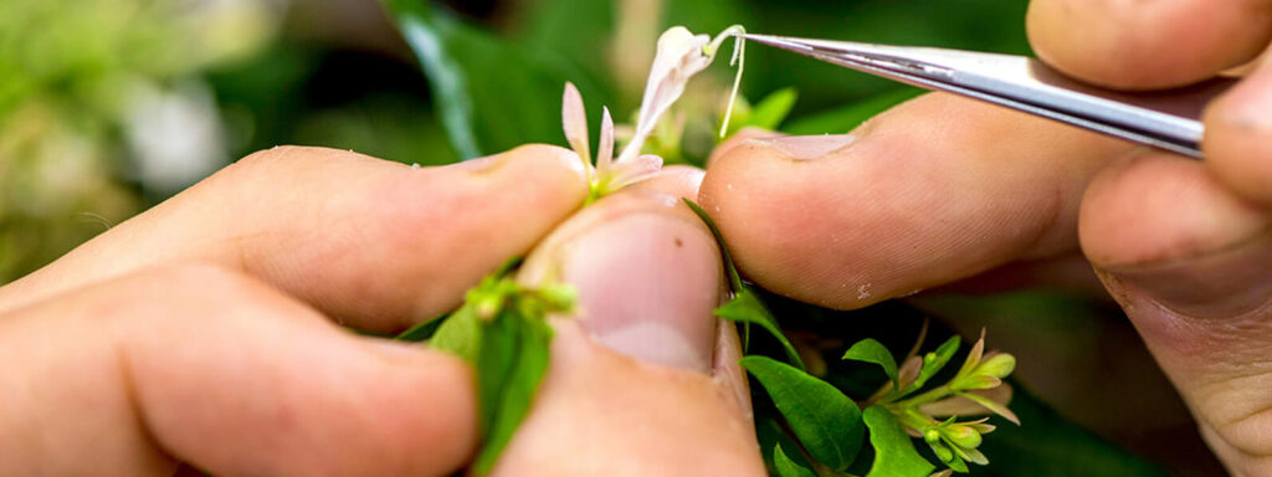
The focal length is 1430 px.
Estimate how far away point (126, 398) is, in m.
0.126
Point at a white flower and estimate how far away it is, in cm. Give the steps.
Pixel: (652, 106)
Edges: (586, 173), (738, 27)
Span in the image = √((738 - 586)² + (173 - 27)²) = 211 px
Actual span ≈ 2.2 cm
Depth = focal length × actual span / span in the image = 1430 × 2.2 / 211 = 14.9 cm
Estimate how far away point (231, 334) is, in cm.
12.1
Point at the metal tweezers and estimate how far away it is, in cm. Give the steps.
Pixel: (1027, 88)
Edges: (745, 35), (1200, 122)
Span in the image = √((1200 - 745)² + (122 - 35)²) = 463 px
Actual span ≈ 4.4 cm
Depth = focal length × actual span / span in the image = 1430 × 4.4 / 463 = 13.6 cm
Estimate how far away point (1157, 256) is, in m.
0.136
